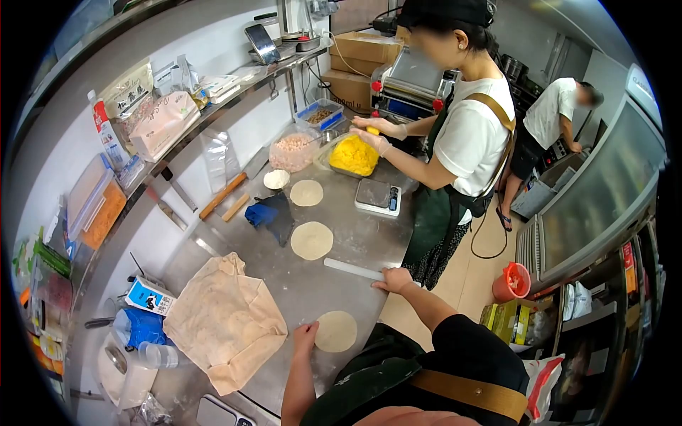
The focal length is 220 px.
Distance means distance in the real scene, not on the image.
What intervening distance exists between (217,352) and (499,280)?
172.6 cm

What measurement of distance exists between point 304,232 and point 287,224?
7.2 centimetres

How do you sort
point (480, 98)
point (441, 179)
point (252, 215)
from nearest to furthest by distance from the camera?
point (480, 98)
point (441, 179)
point (252, 215)

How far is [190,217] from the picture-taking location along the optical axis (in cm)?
73.6

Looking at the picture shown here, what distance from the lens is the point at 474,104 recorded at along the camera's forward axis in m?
0.344

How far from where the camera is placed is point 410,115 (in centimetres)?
98.5

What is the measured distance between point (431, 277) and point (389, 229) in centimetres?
51.5

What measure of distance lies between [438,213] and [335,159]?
1.572ft

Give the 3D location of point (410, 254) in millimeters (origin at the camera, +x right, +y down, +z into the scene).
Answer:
(314, 175, 917)

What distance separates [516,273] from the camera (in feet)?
4.038

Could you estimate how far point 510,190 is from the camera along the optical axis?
1548mm

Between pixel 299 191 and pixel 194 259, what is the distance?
52.3 cm

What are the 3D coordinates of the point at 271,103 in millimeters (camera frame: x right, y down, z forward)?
(-324, -533, 908)

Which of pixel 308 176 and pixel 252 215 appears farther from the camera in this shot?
pixel 308 176

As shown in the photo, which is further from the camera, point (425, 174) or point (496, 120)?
point (425, 174)

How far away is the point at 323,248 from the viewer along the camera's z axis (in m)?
0.745

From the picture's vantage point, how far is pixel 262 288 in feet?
2.175

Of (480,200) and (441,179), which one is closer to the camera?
(441,179)

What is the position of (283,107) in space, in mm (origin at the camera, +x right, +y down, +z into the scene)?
(-285, -558, 1007)

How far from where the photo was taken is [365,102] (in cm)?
121.8

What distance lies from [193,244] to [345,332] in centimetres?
68.1

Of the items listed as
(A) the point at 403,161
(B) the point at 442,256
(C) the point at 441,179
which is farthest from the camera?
(B) the point at 442,256

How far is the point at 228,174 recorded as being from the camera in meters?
0.839
